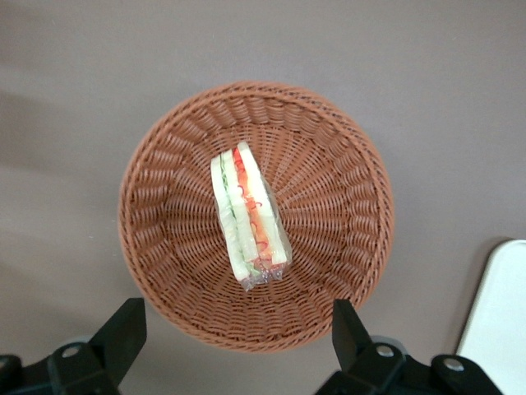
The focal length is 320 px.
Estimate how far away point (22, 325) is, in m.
0.416
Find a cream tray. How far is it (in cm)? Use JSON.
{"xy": [501, 313], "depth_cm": 40.4}
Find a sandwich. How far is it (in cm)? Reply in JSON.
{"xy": [247, 223], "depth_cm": 28.3}
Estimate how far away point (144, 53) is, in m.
0.370
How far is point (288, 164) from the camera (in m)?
0.368
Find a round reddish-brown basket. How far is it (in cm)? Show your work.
Location: (157, 248)
Edges: (119, 216), (393, 216)
Size in pixels = 393 - 119 = 274 px
Actual size ≈ 29.0 cm
Depth = focal length × actual size / size in pixels = 320 × 29.0 / 274 = 33.9 cm
